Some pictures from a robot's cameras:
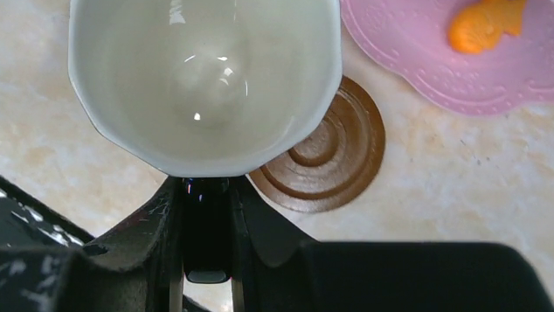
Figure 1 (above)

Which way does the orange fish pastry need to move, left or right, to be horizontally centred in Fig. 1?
left
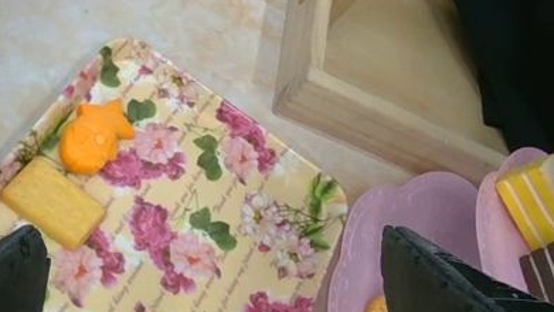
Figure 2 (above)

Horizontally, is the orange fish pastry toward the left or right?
left
